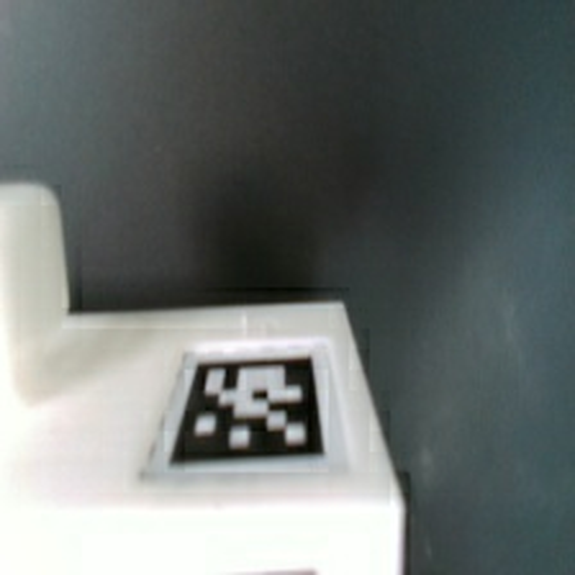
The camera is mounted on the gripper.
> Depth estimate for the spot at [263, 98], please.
0.101 m
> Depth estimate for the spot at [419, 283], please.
0.111 m
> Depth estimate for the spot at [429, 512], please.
0.122 m
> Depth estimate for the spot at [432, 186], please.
0.107 m
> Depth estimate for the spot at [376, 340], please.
0.113 m
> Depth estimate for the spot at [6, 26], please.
0.095 m
